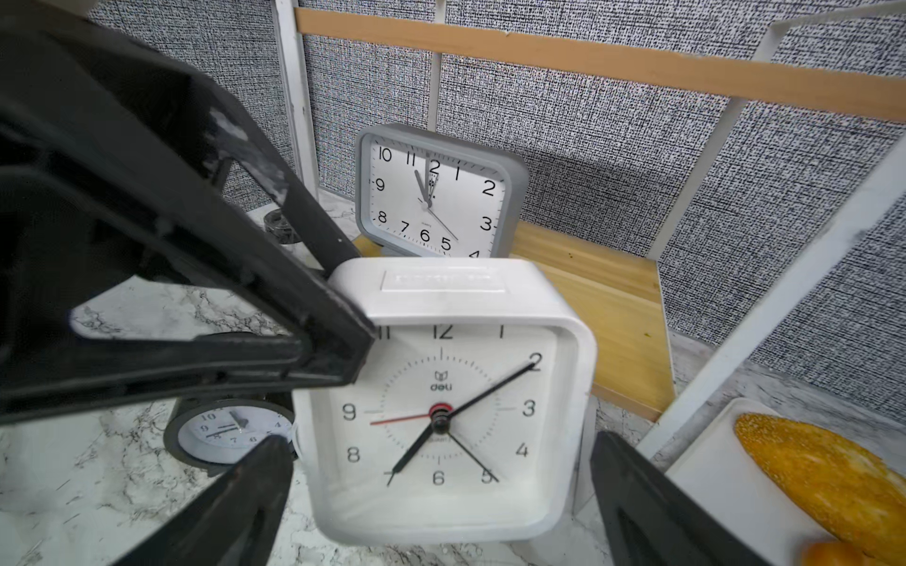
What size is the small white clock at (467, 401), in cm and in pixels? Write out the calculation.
Real span ≈ 8.5 cm
Edge pixels: (293, 401), (587, 401)
Span in pixels = 587 - 293 = 294 px
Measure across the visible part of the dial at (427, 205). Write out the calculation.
Real span ≈ 8.2 cm
Edge pixels: (416, 245), (442, 154)
Span in pixels = √((442 - 416)² + (245 - 154)²) = 95 px
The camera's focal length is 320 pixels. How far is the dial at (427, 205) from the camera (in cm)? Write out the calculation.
Depth = focal length × real span / span in pixels = 320 × 8.2 / 95 = 27.6 cm
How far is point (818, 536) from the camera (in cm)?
29.8
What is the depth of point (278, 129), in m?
0.755
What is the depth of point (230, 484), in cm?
7.4
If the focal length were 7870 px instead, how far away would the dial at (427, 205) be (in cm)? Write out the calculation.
Depth = focal length × real span / span in pixels = 7870 × 8.2 / 95 = 679.3 cm
